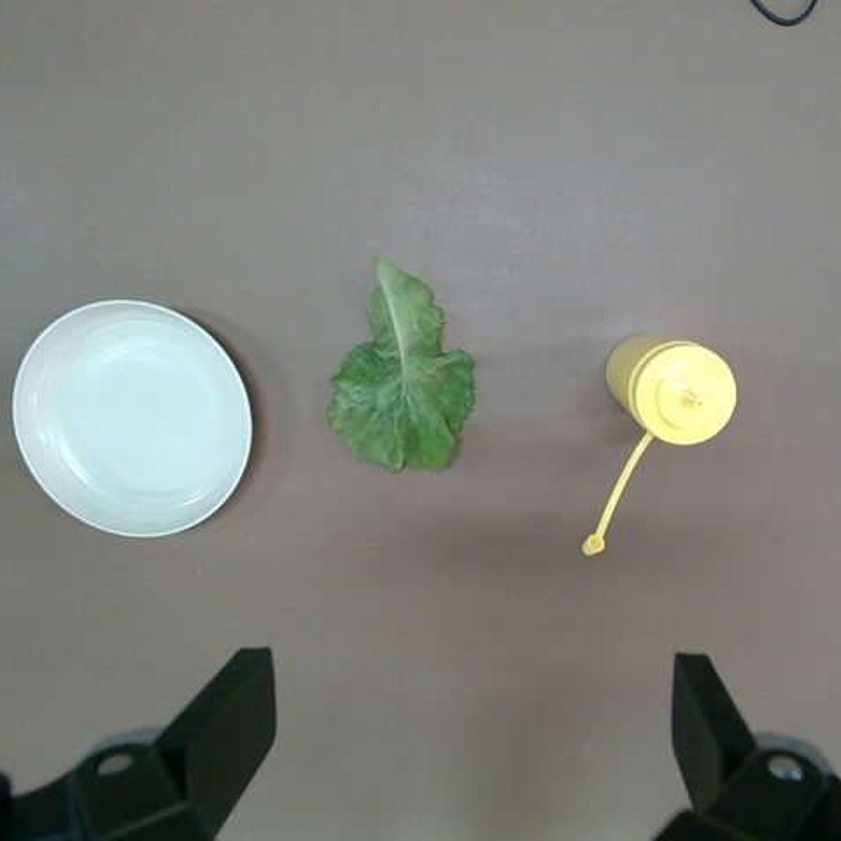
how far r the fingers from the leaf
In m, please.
Something like 0.414 m.
